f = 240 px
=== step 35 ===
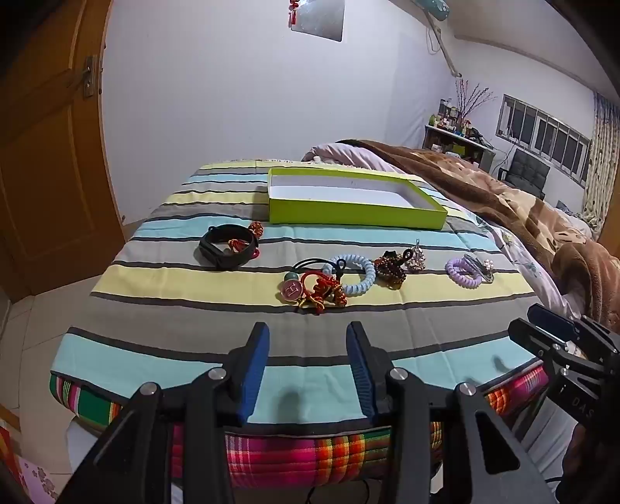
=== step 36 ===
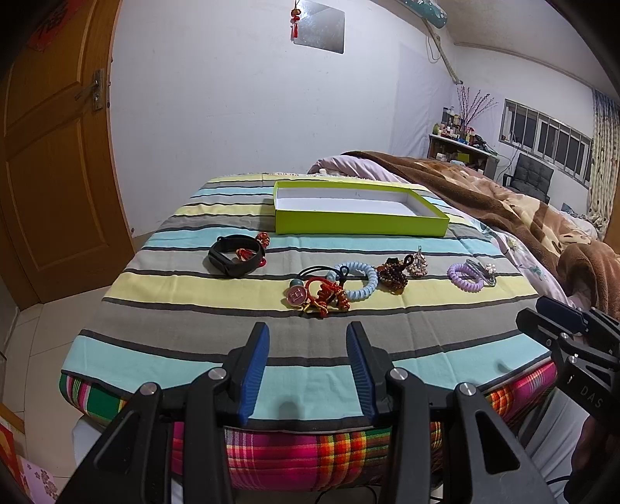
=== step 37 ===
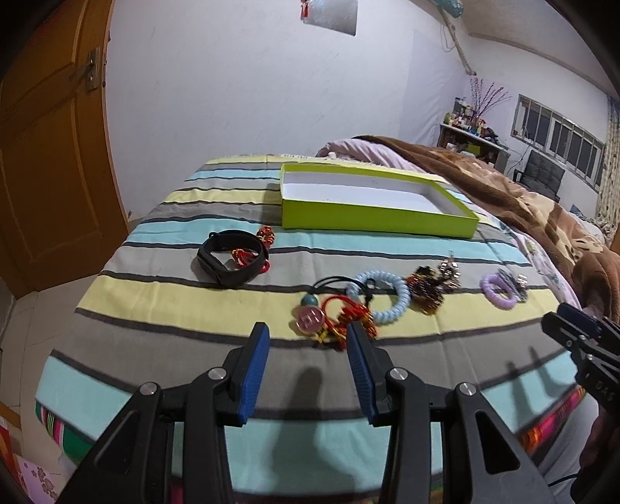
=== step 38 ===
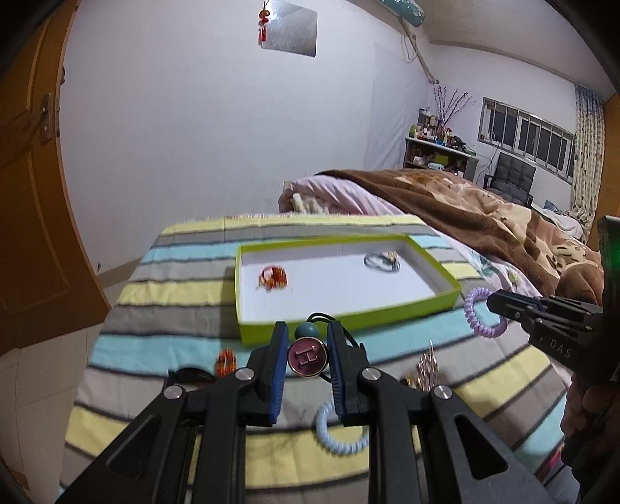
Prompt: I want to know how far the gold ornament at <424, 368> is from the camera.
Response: roughly 20.4 cm

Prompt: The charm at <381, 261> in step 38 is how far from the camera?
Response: roughly 36.3 cm

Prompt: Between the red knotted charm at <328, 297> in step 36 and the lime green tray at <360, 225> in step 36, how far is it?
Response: roughly 14.9 cm

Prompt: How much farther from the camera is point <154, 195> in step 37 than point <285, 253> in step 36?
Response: 79.9 cm

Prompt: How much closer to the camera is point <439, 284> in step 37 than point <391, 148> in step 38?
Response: 181.1 cm

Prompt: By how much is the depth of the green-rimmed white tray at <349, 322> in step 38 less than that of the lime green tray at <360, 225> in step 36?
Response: 8.6 cm

